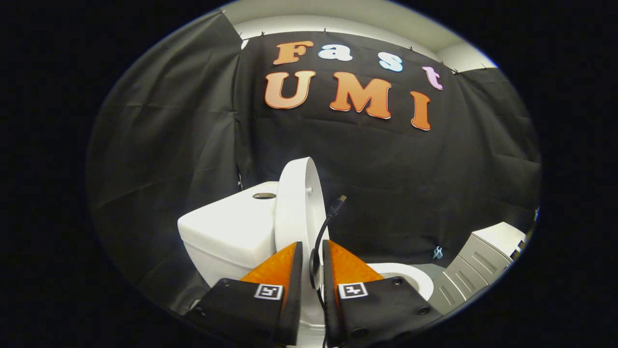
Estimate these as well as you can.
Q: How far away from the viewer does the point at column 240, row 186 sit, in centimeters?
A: 112.3 cm
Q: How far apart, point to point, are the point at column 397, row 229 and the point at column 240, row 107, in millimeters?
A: 1571 mm
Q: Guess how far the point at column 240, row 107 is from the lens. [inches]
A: 36.0 in
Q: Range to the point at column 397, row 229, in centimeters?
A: 107.7 cm
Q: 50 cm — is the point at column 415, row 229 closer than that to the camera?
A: Nope
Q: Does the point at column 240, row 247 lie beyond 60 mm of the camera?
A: Yep
